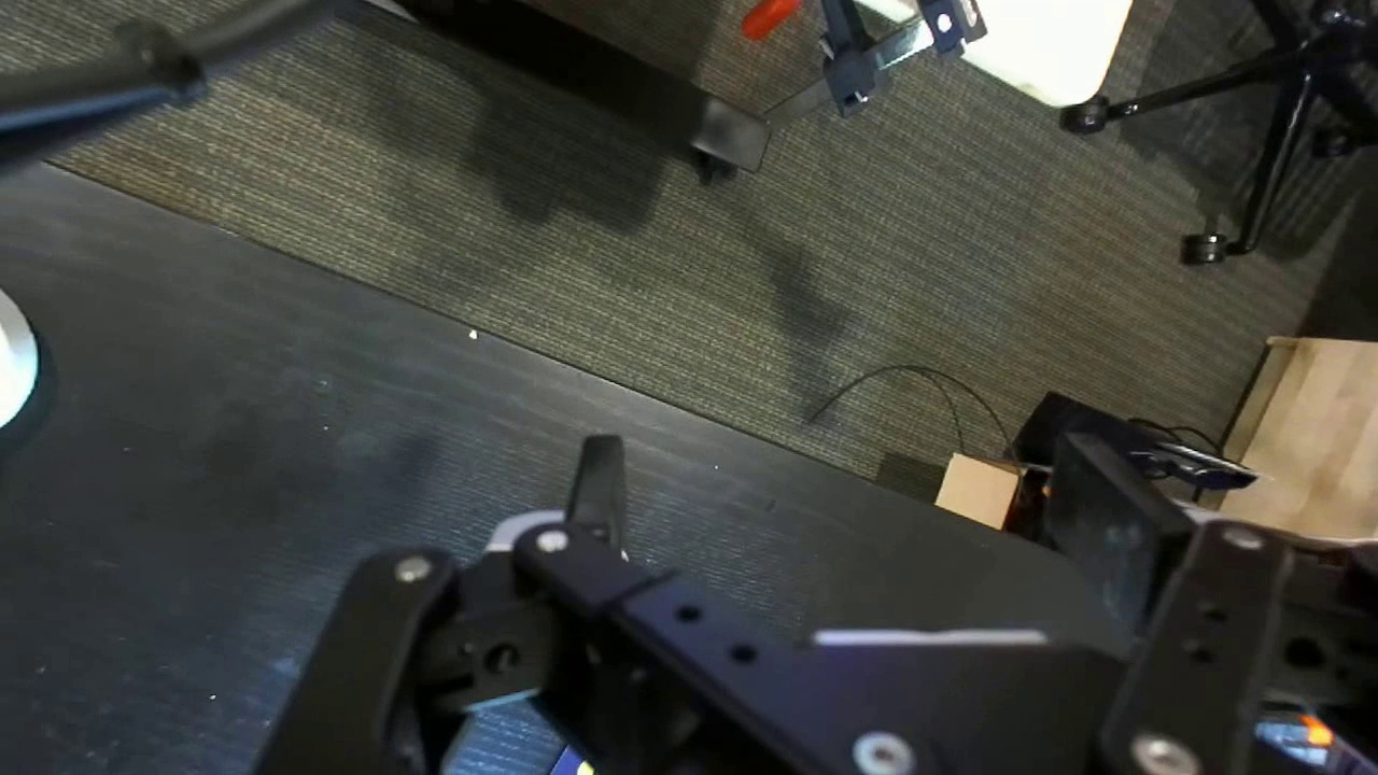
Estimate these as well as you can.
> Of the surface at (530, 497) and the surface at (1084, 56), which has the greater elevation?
The surface at (1084, 56)
